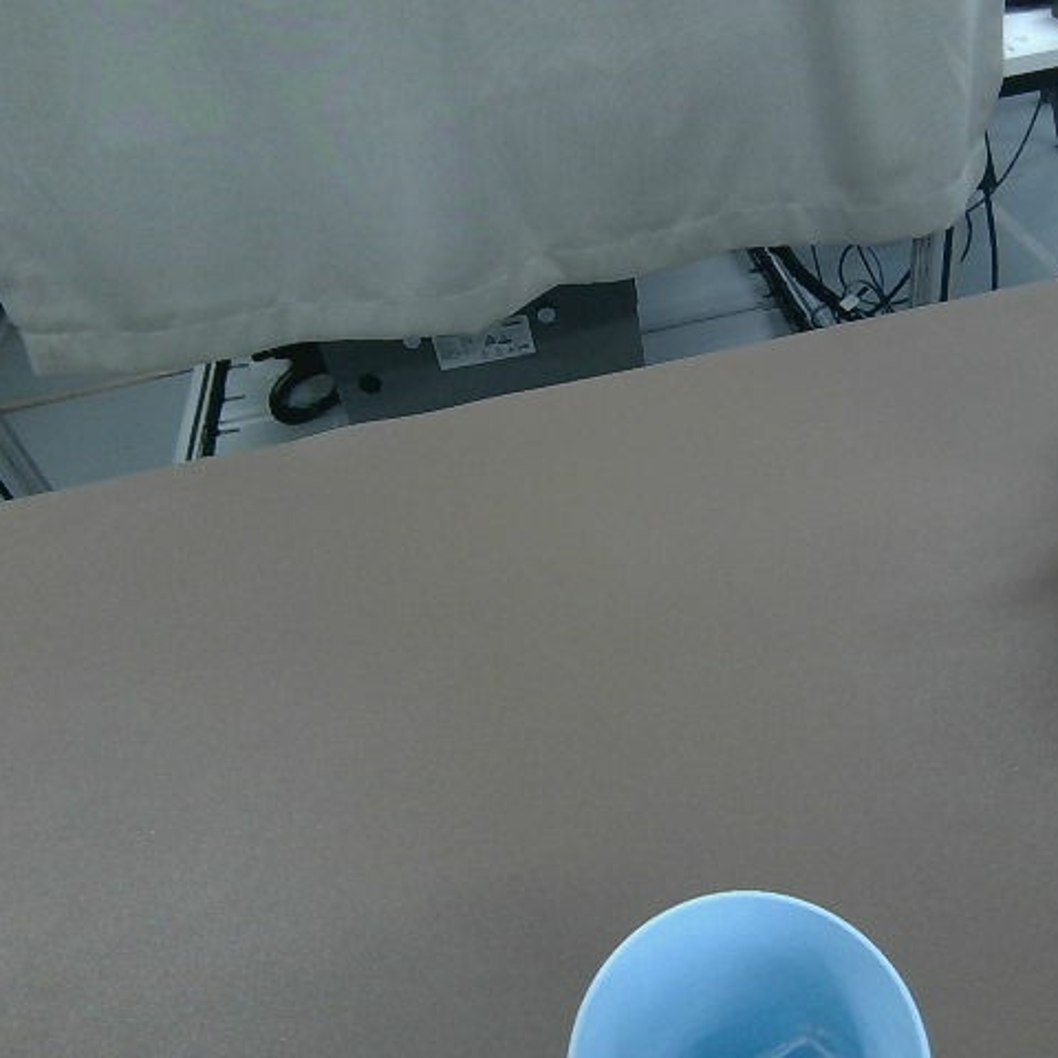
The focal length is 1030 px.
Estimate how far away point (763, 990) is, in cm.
25.9
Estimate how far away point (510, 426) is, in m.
0.53
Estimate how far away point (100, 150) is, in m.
0.96
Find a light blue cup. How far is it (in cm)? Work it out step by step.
Pixel: (737, 975)
Edges: (598, 975), (898, 975)
Size in the image = 898 − 598 = 300 px
Actual size ≈ 6.7 cm
Depth = focal length × actual size / size in the image = 1030 × 6.7 / 300 = 23.0 cm
